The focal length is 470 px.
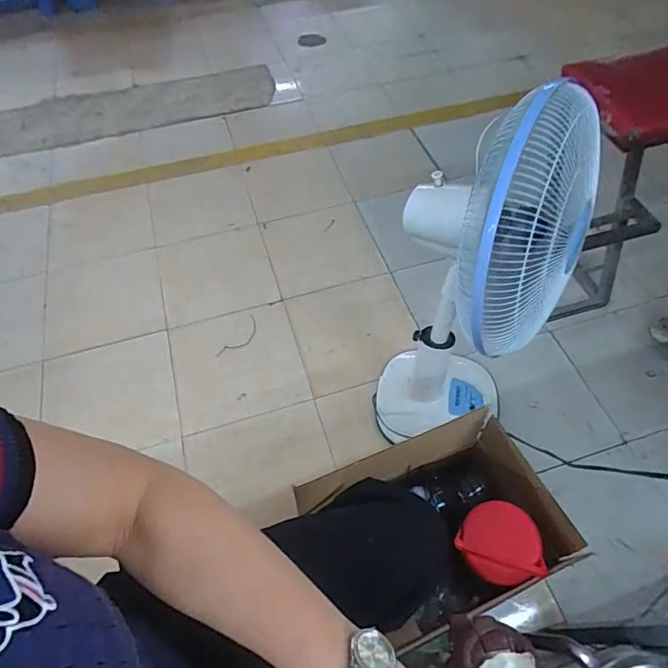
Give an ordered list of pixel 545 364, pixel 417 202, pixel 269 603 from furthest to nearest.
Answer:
pixel 545 364, pixel 417 202, pixel 269 603

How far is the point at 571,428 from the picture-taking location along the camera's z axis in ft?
4.445

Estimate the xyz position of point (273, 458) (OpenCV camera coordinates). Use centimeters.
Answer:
(-17.0, 34.9, 132.7)

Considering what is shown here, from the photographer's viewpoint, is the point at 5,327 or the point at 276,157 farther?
the point at 276,157

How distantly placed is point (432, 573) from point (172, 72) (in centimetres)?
248.9

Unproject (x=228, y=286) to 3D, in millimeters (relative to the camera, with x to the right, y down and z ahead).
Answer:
(-376, -170, 1685)

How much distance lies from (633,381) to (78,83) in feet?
8.805

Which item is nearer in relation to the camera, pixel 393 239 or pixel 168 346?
pixel 168 346

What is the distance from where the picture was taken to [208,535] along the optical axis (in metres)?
0.306

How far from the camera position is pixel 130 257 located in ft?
5.606

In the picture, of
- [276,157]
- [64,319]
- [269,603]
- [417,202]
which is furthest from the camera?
[276,157]

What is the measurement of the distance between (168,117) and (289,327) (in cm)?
121.6

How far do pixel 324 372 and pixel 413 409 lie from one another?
0.310 m

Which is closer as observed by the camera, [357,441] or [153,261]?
[357,441]

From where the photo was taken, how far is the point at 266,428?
1.380 m

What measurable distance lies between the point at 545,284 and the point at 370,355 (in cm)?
79.4

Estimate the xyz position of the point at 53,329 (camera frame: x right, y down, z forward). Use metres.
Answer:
(-0.938, -0.015, 1.579)

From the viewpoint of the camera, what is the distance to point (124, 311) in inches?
62.64

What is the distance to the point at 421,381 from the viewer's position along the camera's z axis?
4.095ft

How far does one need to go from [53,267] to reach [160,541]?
5.424ft

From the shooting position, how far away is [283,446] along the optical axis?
53.18 inches

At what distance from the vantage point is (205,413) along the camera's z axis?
1.400 meters

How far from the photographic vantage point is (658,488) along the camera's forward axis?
1.176 m
